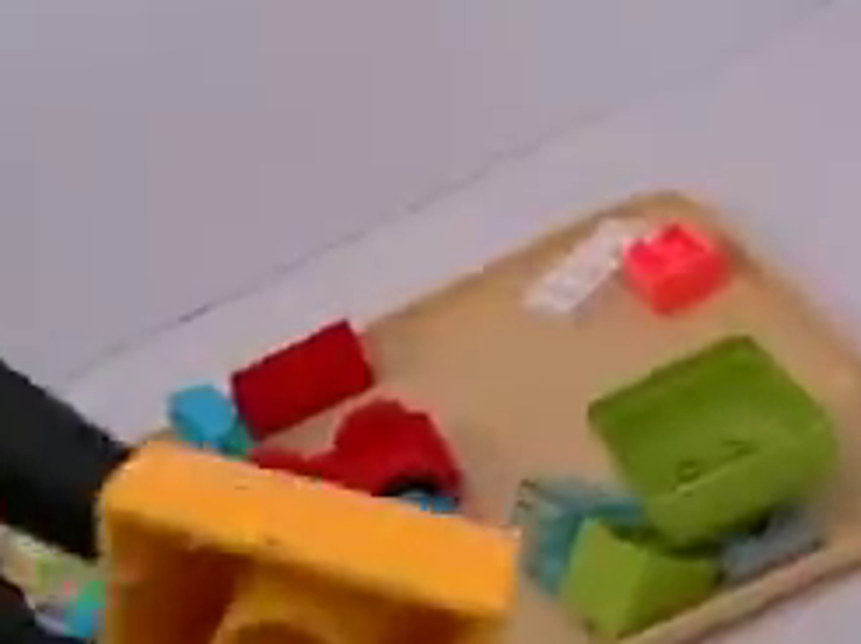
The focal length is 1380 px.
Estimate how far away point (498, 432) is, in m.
0.567
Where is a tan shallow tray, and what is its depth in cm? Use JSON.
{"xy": [505, 376], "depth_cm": 59.8}
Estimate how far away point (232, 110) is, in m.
0.758
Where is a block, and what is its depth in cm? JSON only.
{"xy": [628, 586], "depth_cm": 42.8}
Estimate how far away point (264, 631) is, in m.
0.109
